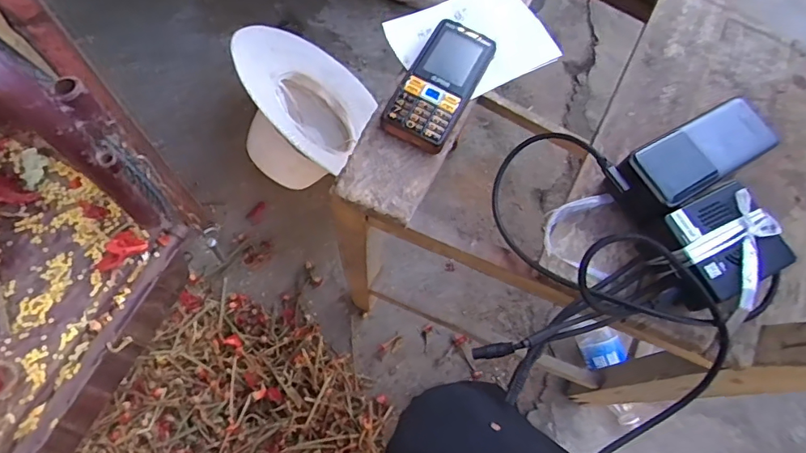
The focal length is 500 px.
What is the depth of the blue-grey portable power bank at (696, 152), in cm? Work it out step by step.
Edges: (646, 184), (760, 116)
True size ≈ 10.3 cm
Size in pixels = √((760 - 646)² + (184 - 116)²) = 133 px
Distance = focal length · true size / size in pixels = 500 · 10.3 / 133 = 38.7 cm
